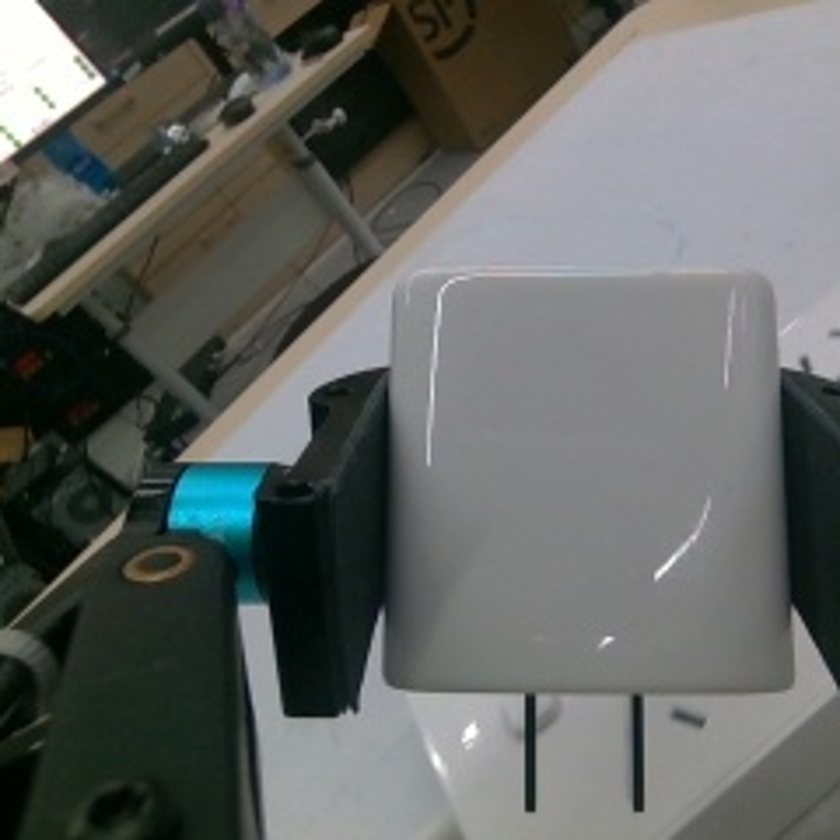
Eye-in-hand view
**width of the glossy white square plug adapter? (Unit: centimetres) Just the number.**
4.1

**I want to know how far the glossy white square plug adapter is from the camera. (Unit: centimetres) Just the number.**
7.7

